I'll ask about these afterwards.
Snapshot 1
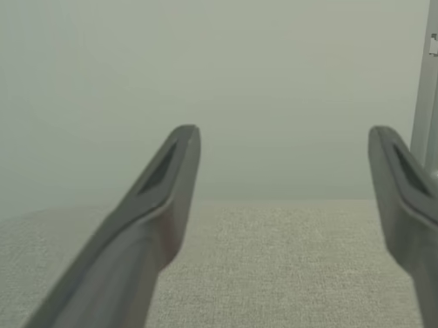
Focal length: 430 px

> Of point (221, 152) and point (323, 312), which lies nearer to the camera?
Point (323, 312)
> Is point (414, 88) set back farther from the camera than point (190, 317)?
Yes
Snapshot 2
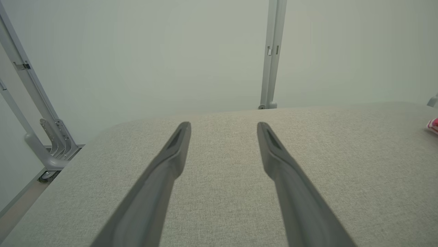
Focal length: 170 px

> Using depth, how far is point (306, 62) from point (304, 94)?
15.5 centimeters
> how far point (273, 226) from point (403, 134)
39.1 centimeters
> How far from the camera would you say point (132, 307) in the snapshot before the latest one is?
7.2 centimeters
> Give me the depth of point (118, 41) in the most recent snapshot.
63.3 centimeters
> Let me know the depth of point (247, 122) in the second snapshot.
43.0 centimeters
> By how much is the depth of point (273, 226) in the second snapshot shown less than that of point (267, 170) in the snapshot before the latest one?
55.5 centimeters
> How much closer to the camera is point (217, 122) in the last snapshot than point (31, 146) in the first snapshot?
36.0 centimeters
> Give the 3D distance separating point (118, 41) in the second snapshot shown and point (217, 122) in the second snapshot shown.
52.7 centimeters
